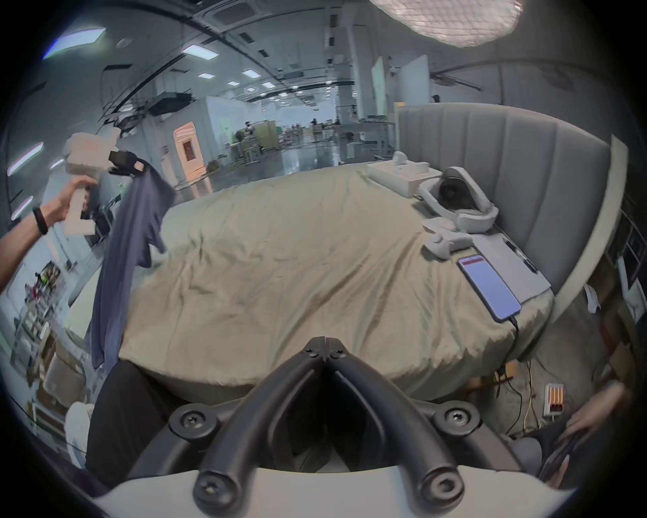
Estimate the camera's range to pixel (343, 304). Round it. About 31 centimetres.
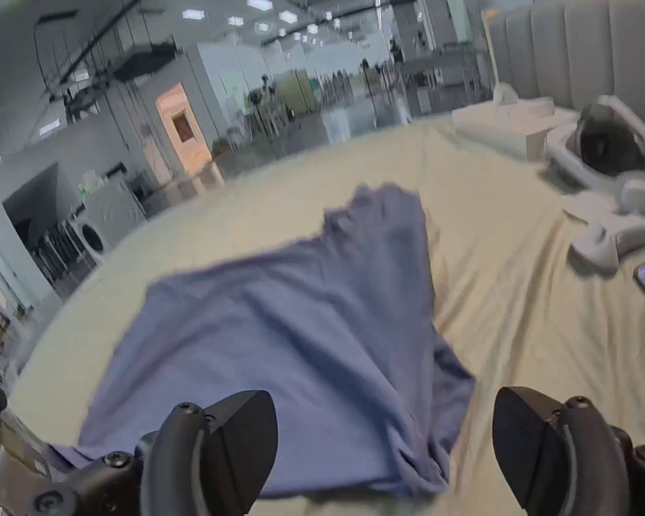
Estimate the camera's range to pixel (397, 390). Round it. About 21 centimetres.
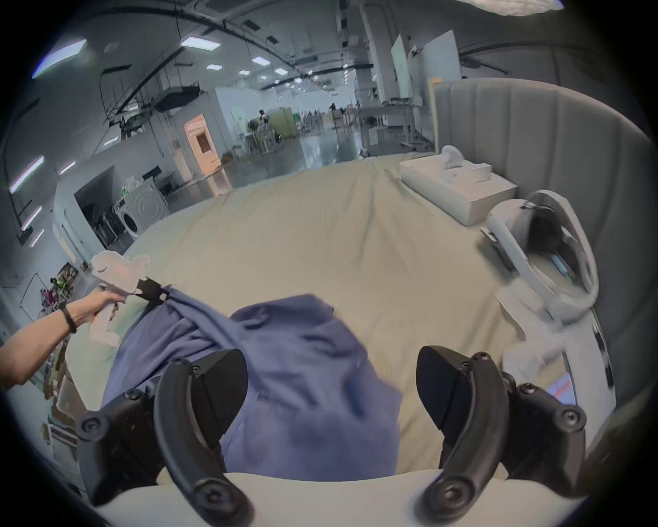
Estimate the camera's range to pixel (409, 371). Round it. About 19 centimetres.
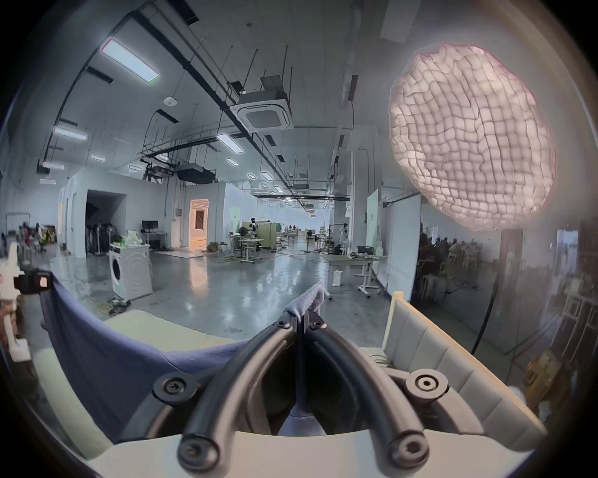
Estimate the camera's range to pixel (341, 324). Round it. About 210 centimetres.
